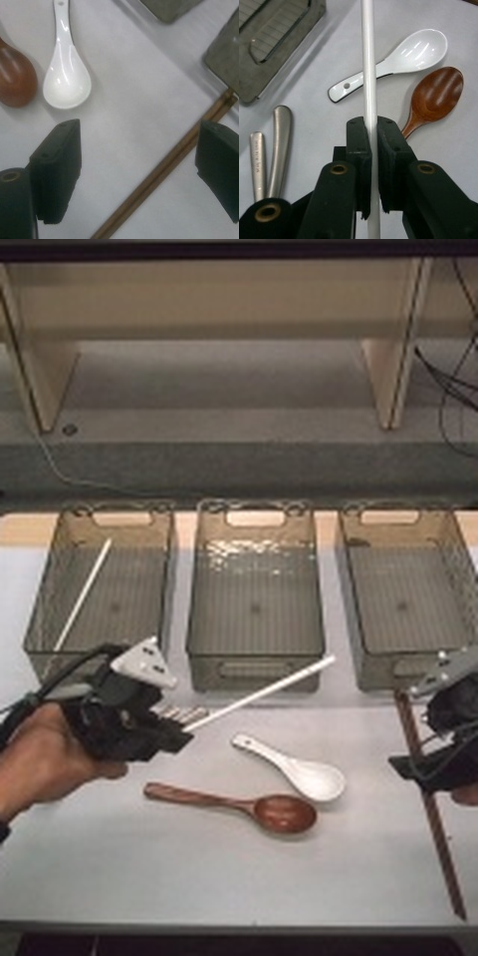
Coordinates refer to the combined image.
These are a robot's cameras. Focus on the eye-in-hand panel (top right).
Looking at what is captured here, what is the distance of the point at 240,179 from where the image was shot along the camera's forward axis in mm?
188

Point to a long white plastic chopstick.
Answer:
(369,60)

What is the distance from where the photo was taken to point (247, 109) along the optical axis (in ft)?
0.686

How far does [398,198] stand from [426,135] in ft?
0.486

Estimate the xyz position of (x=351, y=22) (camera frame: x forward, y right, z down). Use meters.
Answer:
(0.253, -0.009, -0.114)

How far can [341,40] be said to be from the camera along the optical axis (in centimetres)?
24.4

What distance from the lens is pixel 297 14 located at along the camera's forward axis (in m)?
0.203

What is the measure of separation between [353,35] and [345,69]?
0.046 m

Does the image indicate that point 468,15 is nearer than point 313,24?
No

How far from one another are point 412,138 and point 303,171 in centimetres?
10.9

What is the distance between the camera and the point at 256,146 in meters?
0.196

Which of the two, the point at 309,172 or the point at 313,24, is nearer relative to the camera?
the point at 309,172

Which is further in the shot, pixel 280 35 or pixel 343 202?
pixel 280 35

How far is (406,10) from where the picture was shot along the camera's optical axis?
0.266 meters

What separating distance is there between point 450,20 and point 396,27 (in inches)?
2.76

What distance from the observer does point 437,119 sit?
211mm

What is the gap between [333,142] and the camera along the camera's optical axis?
206 mm

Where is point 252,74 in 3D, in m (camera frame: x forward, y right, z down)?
(0.186, -0.093, -0.040)
